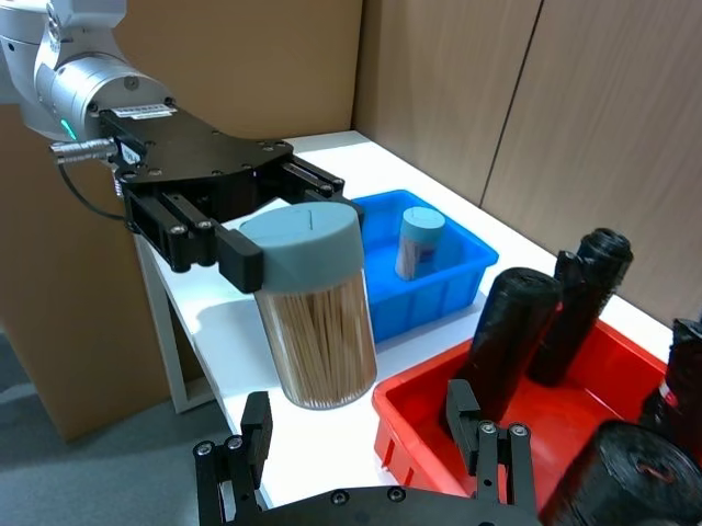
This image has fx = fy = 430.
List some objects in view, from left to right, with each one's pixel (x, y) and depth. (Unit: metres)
blue plastic bin: [397, 306], 0.429 m
black wrapped bottle: [521, 304], 0.275 m
black wrapped bottle: [589, 277], 0.350 m
red plastic bin: [611, 376], 0.399 m
black wrapped bottle: [626, 473], 0.180 m
black wrapped bottle: [674, 410], 0.311 m

